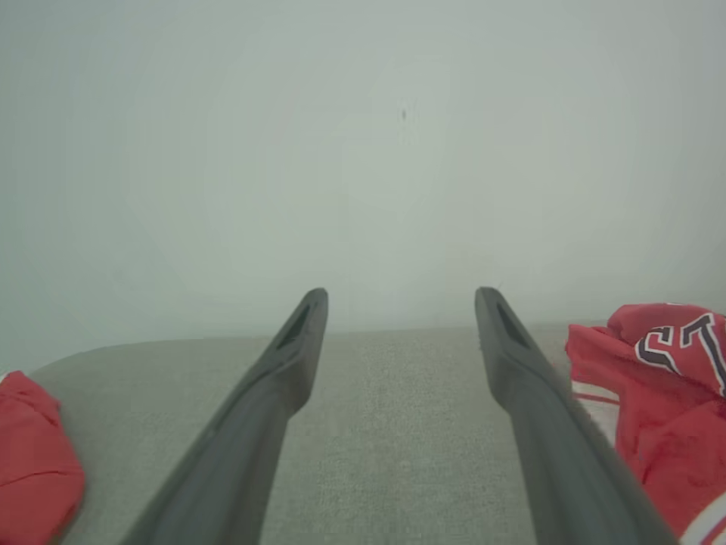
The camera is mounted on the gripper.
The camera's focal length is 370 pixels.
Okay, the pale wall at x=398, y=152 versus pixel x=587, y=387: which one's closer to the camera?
Pixel x=587, y=387
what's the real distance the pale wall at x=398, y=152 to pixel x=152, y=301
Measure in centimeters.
43.4 centimeters
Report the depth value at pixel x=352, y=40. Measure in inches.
19.0 inches
